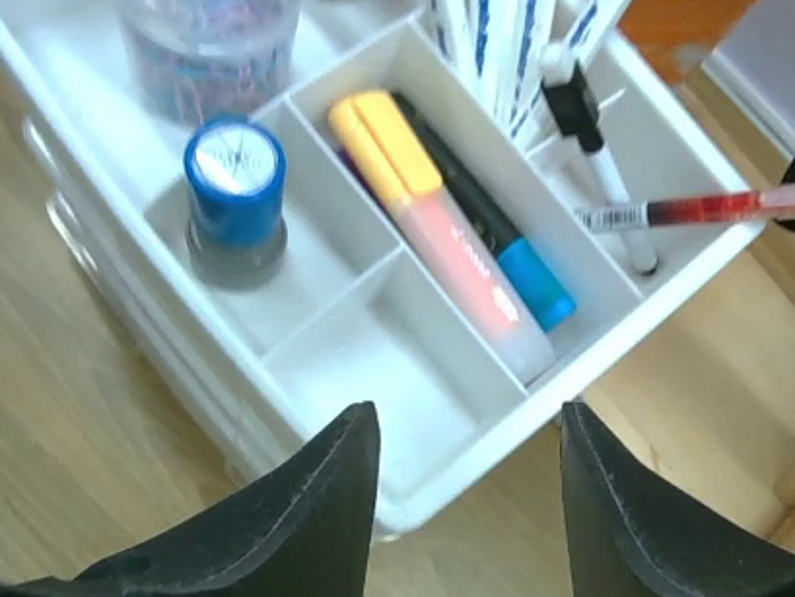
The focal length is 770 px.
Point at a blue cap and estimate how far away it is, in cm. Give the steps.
Position in the image: (529, 277)
Edge pixels: (510, 247), (563, 321)
Apparent span = √((563 - 510)² + (321 - 247)²) = 91 px
Real span ≈ 3.3 cm
Distance = focal length × real span / apparent span = 770 × 3.3 / 91 = 27.9 cm
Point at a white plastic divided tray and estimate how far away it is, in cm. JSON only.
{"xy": [352, 323], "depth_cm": 26.8}
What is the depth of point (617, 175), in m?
0.28
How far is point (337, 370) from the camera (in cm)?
26.2
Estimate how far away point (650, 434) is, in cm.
52.4
